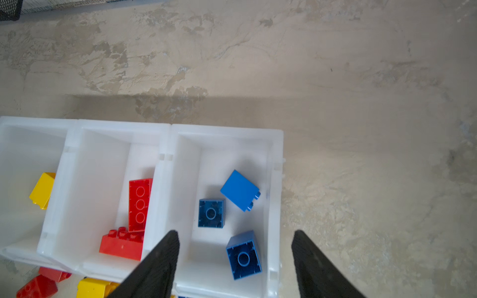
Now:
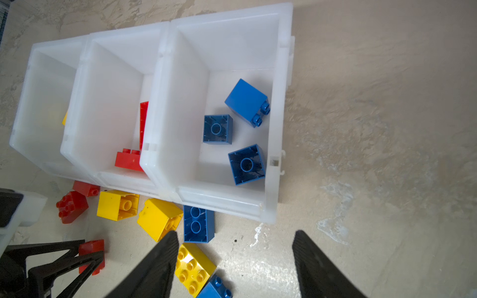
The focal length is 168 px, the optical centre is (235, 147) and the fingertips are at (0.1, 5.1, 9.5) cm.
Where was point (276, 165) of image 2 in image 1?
[276, 279]
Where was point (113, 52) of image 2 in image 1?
[103, 134]
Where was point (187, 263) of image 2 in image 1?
out of view
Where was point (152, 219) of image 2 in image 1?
out of view
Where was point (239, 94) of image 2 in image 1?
[234, 185]
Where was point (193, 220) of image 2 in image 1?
out of view
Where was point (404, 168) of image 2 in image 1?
[368, 248]
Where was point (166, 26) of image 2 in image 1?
[167, 128]
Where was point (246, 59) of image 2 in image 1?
[238, 149]
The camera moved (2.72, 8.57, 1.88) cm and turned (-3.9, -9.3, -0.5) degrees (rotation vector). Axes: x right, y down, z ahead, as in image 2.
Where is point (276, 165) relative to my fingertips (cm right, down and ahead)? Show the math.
Match in image 1: (276, 279)
Lens distortion: small, but non-square pixels can throw off triangulation
Estimated depth ≈ 13.5 cm
Right of the camera = (x - centre x) · depth / focal length = (276 - 235) · 13.5 / 168 = 3.3 cm
Down from the camera = (y - centre y) · depth / focal length = (165 - 147) · 13.5 / 168 = 1.4 cm
Offset = (right, down, depth) - fingertips = (3.3, 1.4, 13.5) - (0.1, 5.1, 9.5) = (3.2, -3.7, 4.0) cm
Would closing now pinch that exact spot? no
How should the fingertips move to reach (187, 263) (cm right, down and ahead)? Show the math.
Match in image 1: out of view, so can't triangulate
Estimated depth ≈ 19.7 cm
Right of the camera ≈ -5.6 cm
Down from the camera ≈ 12.7 cm
Offset = (right, down, depth) - fingertips = (-5.6, 12.7, 19.7) - (0.1, 5.1, 9.5) = (-5.7, 7.6, 10.2) cm
Would closing now pinch that exact spot? no
